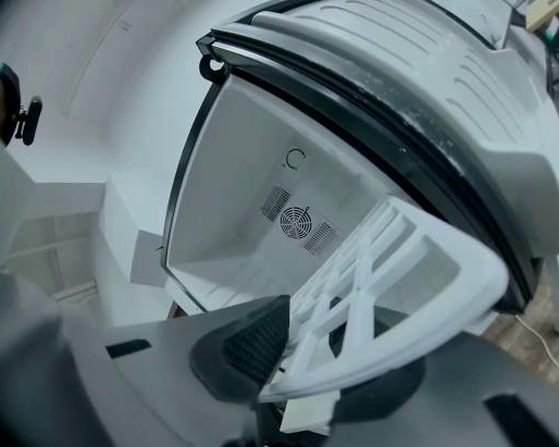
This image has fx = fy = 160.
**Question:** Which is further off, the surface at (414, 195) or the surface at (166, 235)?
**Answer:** surface at (166, 235)

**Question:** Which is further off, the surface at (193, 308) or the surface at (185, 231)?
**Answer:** surface at (193, 308)

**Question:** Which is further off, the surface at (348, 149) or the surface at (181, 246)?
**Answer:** surface at (181, 246)

